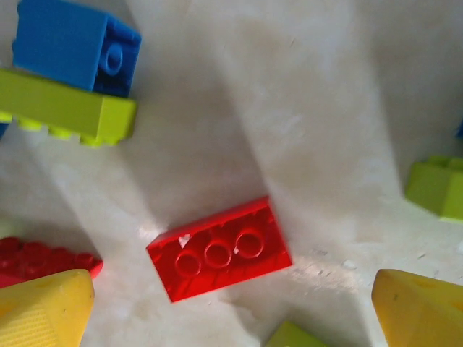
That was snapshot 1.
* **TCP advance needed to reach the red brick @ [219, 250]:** 40 millimeters
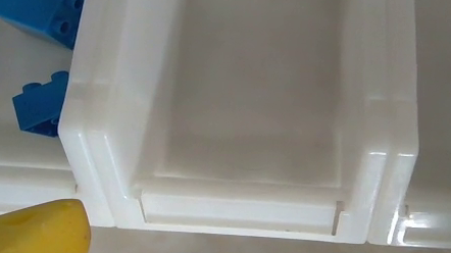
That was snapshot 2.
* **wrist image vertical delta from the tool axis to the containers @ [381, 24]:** Up 15 millimeters
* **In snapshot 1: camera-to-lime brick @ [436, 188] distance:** 115 millimeters
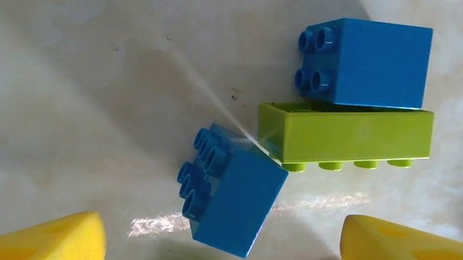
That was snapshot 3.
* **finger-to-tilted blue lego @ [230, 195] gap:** 13 millimeters
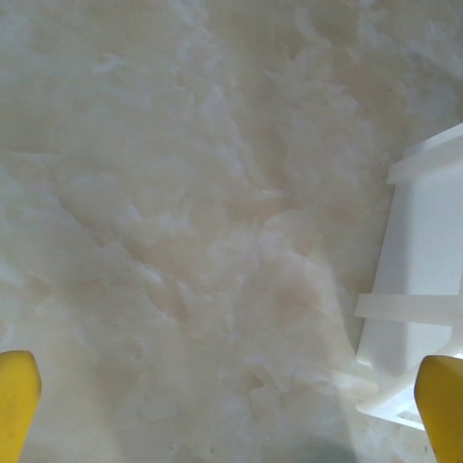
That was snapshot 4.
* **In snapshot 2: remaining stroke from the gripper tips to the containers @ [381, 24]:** 92 millimeters
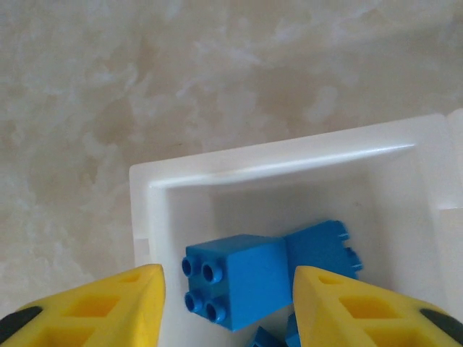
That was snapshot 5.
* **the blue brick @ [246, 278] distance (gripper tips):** 29 millimeters
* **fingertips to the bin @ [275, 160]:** 46 millimeters
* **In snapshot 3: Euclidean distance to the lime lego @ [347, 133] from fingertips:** 62 millimeters
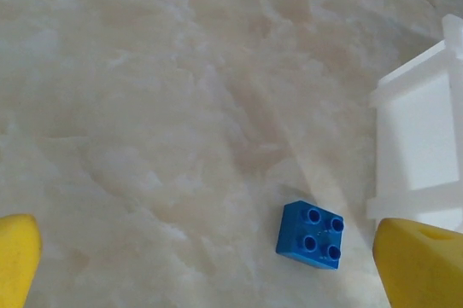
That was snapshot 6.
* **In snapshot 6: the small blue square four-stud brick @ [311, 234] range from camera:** 198 millimeters
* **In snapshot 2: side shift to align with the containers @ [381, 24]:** Right 41 millimeters
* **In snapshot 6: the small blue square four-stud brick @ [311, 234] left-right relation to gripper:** Right
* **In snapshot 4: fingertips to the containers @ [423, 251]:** 155 millimeters
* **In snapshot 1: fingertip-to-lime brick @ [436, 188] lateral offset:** Right 83 millimeters
